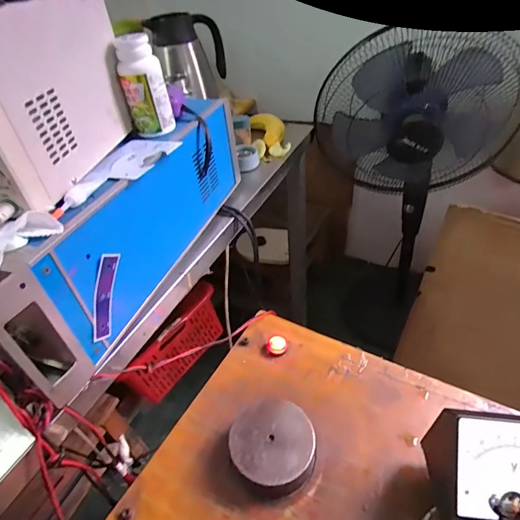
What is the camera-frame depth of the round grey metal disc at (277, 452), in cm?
41.3
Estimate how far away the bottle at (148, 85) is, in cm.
45.4
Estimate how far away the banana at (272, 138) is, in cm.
78.5
